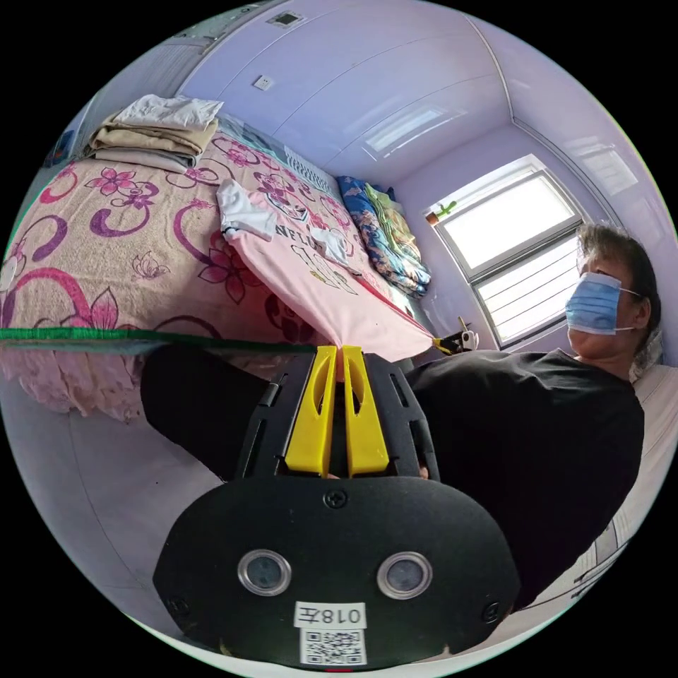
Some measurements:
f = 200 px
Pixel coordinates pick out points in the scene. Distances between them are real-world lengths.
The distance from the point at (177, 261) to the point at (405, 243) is 150.3 cm.
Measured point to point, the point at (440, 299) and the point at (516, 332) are 84.8 cm apart.
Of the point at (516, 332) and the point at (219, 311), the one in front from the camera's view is the point at (219, 311).
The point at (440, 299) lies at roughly 165.0 cm from the camera.
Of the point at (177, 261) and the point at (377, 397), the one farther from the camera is the point at (177, 261).
